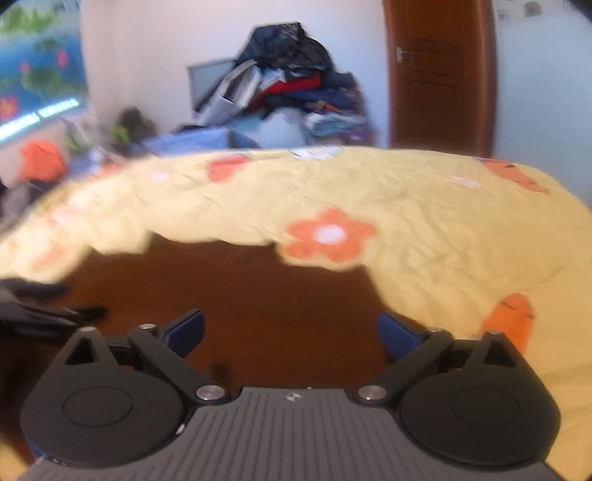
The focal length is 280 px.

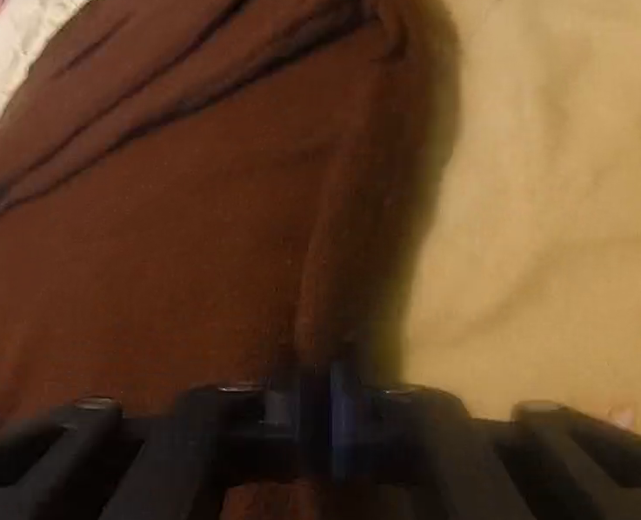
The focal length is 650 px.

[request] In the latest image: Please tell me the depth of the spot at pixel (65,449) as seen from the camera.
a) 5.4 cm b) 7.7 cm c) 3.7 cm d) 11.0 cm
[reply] b
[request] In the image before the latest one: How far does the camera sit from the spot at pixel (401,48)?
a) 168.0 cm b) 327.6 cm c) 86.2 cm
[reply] a
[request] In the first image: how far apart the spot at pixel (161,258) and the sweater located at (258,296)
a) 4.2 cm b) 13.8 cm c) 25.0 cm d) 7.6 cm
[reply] b
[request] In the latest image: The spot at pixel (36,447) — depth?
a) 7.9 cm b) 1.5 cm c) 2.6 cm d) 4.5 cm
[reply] a
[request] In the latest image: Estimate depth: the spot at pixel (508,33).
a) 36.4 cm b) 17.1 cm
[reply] b
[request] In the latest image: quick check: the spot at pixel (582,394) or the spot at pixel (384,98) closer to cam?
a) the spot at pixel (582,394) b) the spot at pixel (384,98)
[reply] a
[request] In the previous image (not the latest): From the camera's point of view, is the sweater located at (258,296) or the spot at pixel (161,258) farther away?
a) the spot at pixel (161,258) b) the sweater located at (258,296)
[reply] a
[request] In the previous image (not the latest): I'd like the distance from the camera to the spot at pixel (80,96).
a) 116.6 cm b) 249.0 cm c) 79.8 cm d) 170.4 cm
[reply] d
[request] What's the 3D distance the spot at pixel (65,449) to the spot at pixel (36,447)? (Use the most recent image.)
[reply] 0.6 cm
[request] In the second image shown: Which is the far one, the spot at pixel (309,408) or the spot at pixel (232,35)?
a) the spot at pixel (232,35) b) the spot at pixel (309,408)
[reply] a
